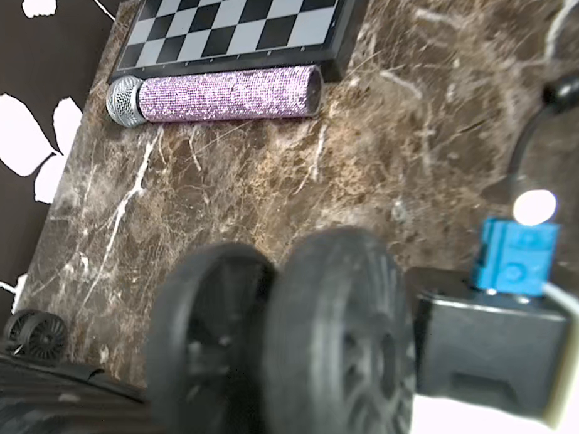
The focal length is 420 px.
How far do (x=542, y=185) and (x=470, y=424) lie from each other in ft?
0.752

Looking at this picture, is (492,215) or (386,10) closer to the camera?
(492,215)

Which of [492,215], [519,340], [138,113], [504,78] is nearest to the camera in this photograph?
[519,340]

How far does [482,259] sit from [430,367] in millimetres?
30

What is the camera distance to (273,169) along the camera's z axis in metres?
0.384

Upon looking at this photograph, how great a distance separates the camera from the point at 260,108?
38.5 cm

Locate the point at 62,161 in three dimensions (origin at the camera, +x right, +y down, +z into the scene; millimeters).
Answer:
(-303, -73, 521)

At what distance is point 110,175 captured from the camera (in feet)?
1.526

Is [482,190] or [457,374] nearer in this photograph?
[457,374]

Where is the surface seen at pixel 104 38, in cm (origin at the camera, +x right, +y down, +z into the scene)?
(-26.7, -24.1, 59.1)

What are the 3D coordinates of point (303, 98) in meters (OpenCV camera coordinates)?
(0.006, -0.088, 0.368)

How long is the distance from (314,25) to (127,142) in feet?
0.757

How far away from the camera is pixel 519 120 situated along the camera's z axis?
0.328 meters

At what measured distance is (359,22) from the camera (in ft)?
1.343

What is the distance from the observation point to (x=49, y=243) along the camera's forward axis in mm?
461

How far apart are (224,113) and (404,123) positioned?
152 millimetres

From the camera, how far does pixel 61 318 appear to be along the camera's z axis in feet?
1.319

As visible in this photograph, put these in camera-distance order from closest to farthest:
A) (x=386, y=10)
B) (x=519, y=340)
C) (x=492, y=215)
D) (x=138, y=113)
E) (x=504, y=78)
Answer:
1. (x=519, y=340)
2. (x=492, y=215)
3. (x=504, y=78)
4. (x=386, y=10)
5. (x=138, y=113)

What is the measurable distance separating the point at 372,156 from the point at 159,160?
0.711 ft

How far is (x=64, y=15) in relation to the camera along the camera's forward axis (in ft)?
1.741

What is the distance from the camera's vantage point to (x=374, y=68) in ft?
1.273

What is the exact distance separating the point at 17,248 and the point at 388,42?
443 mm

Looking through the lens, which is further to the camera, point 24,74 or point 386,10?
point 24,74
